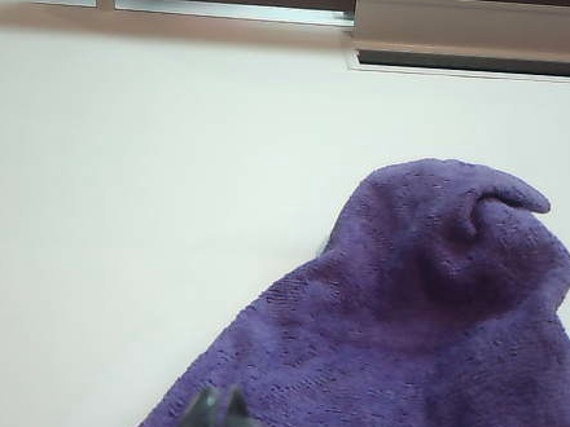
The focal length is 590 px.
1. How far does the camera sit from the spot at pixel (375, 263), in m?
0.316 meters.
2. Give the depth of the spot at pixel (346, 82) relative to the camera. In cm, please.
61.4 centimeters.
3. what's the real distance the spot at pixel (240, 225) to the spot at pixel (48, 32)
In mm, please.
452 millimeters.
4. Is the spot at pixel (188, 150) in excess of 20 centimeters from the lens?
Yep.
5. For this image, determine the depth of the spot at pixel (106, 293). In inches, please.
12.9 inches.
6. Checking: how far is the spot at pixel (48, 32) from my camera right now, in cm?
68.9 centimeters.
